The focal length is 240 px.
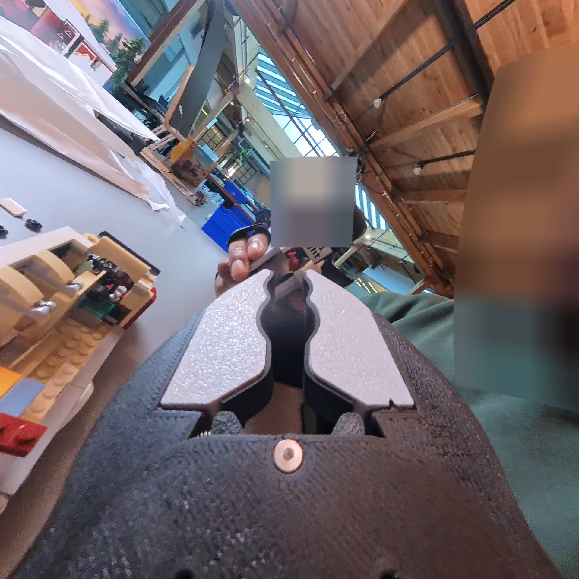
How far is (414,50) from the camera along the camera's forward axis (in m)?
2.837

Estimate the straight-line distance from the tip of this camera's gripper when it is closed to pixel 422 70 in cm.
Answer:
416.2

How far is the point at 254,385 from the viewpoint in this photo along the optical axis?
68 mm

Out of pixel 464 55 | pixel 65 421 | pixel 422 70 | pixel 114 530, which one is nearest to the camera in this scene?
pixel 114 530

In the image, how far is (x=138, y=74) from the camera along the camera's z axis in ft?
13.286

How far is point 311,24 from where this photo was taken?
3.658 metres

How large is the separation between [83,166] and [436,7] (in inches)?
144.00

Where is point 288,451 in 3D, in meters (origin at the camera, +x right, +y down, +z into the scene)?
(0.000, 0.035, 0.052)

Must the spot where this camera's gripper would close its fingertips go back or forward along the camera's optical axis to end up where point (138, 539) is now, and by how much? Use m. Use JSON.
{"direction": "back", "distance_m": 0.105}

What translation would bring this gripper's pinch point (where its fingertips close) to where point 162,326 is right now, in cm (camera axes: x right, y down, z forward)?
(-13.3, 4.8, 11.1)

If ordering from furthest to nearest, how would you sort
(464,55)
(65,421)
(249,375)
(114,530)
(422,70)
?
(422,70), (464,55), (65,421), (249,375), (114,530)

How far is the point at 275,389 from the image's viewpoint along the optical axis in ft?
1.139

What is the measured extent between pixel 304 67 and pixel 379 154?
6.555 feet

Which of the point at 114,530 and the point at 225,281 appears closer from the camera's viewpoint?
the point at 114,530

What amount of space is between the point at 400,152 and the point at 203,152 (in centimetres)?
421.9

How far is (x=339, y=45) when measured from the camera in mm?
3580

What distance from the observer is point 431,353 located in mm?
314

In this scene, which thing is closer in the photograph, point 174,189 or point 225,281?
point 225,281

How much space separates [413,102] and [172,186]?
3.899 metres

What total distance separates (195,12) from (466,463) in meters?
6.052

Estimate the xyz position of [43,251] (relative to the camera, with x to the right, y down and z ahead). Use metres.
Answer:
(-0.119, -0.018, 0.118)

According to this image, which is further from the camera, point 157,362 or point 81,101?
point 81,101

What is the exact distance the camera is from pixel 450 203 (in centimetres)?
389.8

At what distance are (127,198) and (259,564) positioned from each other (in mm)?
528

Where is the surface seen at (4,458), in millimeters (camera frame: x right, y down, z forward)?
(-107, 63, 91)

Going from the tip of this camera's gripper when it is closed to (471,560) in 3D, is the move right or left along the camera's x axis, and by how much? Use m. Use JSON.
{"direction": "right", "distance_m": 0.029}

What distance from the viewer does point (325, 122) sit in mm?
4598
